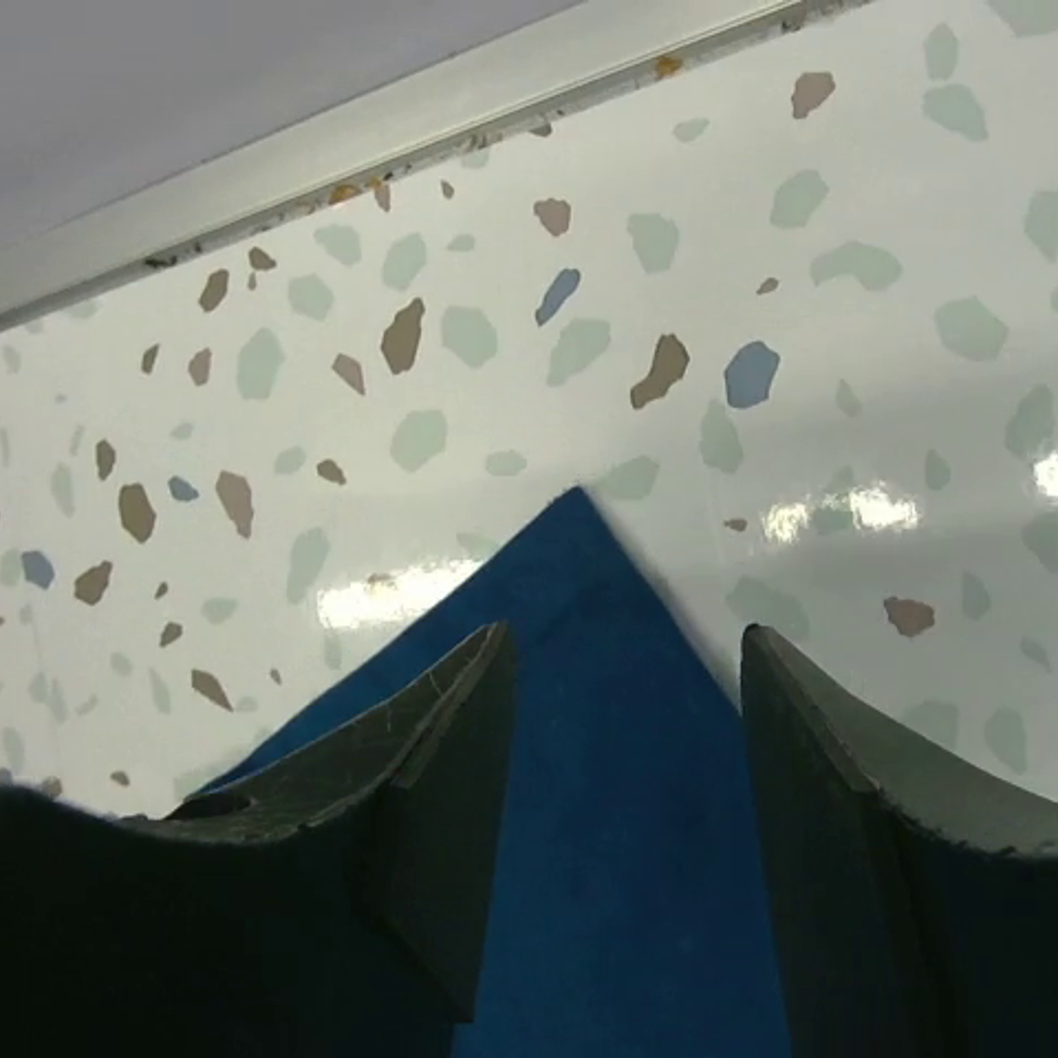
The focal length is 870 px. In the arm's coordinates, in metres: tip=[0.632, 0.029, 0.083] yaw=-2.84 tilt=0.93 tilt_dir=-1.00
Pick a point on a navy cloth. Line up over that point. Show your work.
Navy cloth: at (627, 926)
Spot straight below the gripper: (716, 618)
Gap right in the picture: about -0.025 m
Gap up in the picture: about -0.080 m
Picture right, in the arm's axes = (cos(yaw), sin(yaw)) = (cos(-2.84), sin(-2.84)) = (-0.955, -0.297)
Picture up, in the arm's axes = (-sin(yaw), cos(yaw)) = (0.297, -0.955)
Move = gap right * picture right + gap up * picture up = -0.025 * (-0.955, -0.297) + (-0.080) * (0.297, -0.955) = (0.000, 0.084) m
New position = tip + move = (0.632, 0.029) + (0.000, 0.084) = (0.632, 0.113) m
Length of the move = sqrt(0.000^2 + 0.084^2) = 0.084 m
Already lined up (within 0.02 m)? 0.084 >= 0.02, so no
